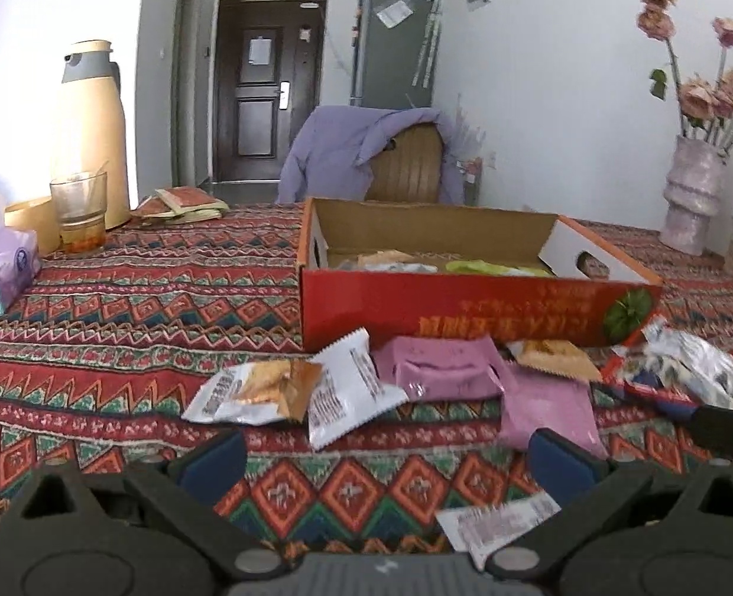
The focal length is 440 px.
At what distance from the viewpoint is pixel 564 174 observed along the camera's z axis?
1422 millimetres

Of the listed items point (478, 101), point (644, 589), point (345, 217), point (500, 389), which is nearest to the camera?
point (644, 589)

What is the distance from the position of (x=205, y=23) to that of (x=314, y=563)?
4.792 m

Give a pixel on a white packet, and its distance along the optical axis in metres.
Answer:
(349, 397), 0.251 metres

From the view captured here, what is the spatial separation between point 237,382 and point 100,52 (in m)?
0.600

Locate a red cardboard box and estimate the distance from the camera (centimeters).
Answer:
(470,308), 33.1 centimeters

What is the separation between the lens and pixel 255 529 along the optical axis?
0.189 meters

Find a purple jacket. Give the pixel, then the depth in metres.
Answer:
[369, 149], 1.269 metres

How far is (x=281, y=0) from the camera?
3866 millimetres

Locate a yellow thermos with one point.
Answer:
(91, 131)

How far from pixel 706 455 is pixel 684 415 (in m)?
0.036

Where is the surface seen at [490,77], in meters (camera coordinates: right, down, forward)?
(0.612, -1.127, 1.978)

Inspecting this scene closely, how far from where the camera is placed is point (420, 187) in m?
1.325

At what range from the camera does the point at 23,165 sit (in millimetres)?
2221

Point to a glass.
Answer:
[78,212]

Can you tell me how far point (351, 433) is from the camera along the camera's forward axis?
259 mm

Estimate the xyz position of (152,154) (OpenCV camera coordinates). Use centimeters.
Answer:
(-151.5, -102.6, 275.6)

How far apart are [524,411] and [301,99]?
15.594ft

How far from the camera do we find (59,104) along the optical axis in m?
0.510

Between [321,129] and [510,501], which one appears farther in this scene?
[321,129]

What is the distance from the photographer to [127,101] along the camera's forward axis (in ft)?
7.419
